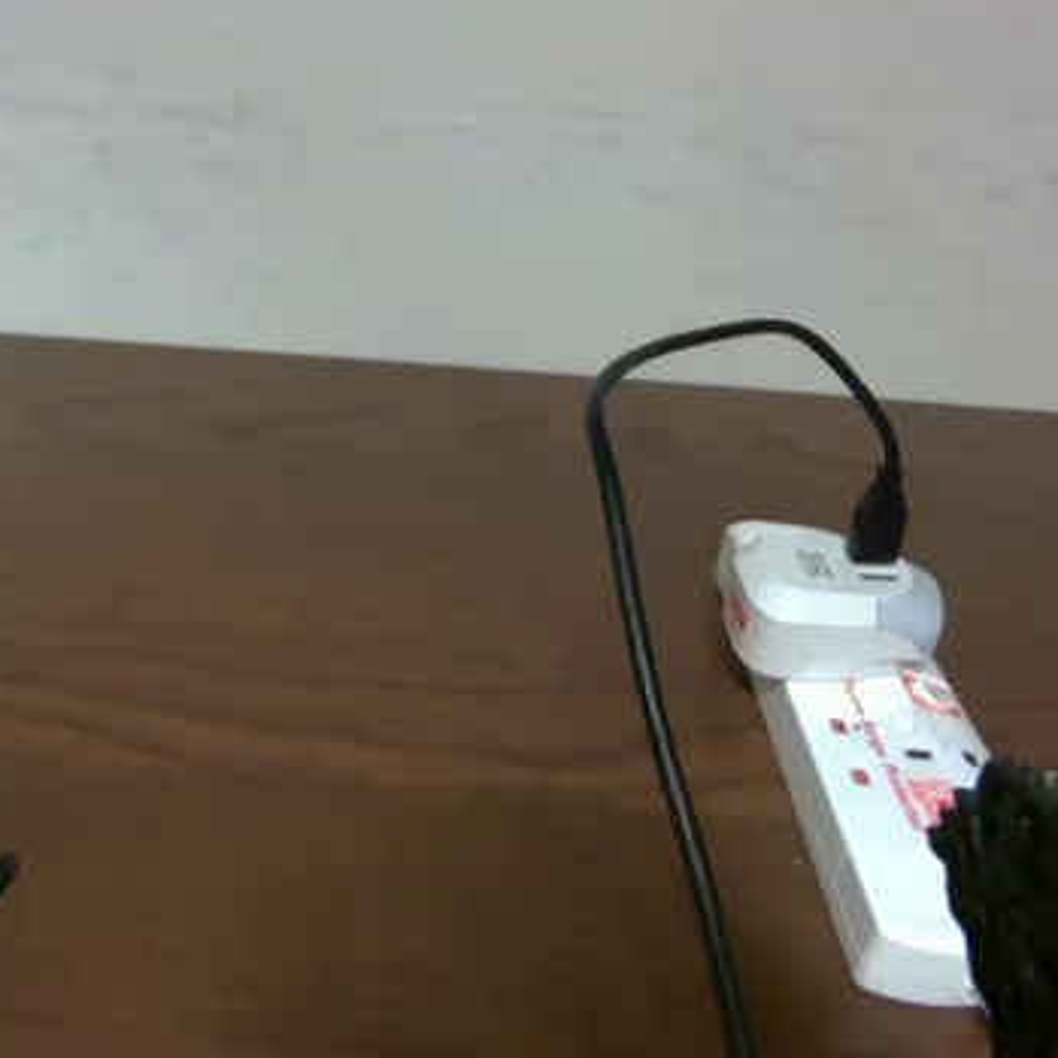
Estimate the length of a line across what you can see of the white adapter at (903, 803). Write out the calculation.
Physical span ≈ 16.2 cm
Opposite edges: (802, 529), (975, 998)
Span in the image = √((975 - 802)² + (998 - 529)²) = 500 px
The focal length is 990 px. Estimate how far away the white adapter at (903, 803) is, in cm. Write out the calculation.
Distance = focal length × physical span / span in the image = 990 × 16.2 / 500 = 32.1 cm
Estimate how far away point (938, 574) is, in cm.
43.0
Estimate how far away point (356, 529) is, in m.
0.442
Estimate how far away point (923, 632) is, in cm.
33.2
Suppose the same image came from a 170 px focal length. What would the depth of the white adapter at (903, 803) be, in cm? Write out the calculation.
Distance = focal length × physical span / span in the image = 170 × 16.2 / 500 = 5.5 cm
